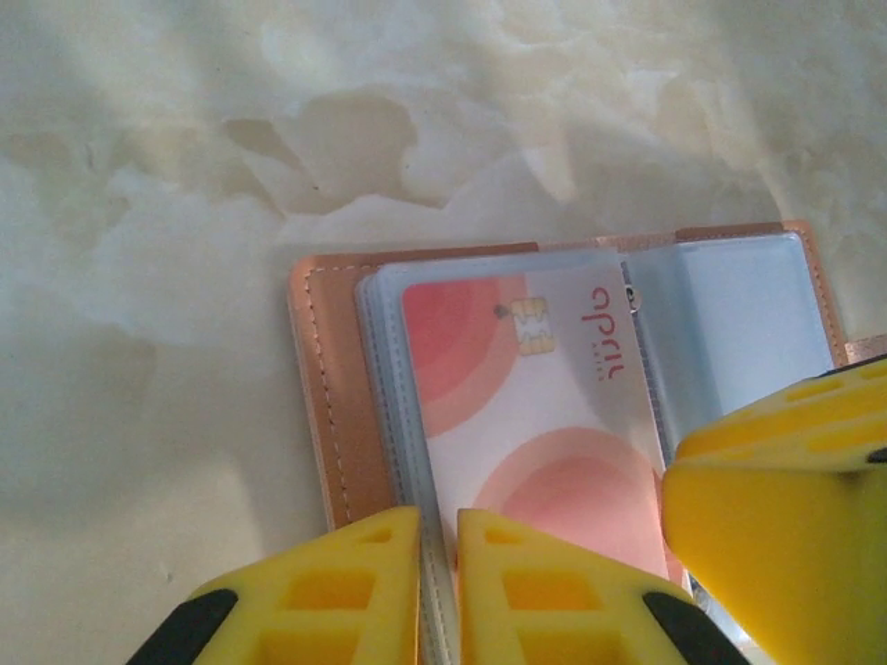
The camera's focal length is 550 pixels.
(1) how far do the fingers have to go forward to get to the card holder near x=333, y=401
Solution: 1.5 centimeters
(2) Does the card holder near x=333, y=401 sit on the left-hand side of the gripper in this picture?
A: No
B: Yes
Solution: B
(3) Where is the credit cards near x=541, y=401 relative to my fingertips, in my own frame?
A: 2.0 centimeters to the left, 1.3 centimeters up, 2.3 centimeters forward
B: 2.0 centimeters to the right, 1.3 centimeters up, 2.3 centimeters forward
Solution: B
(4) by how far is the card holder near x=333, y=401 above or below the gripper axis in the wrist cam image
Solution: 1.8 centimeters up
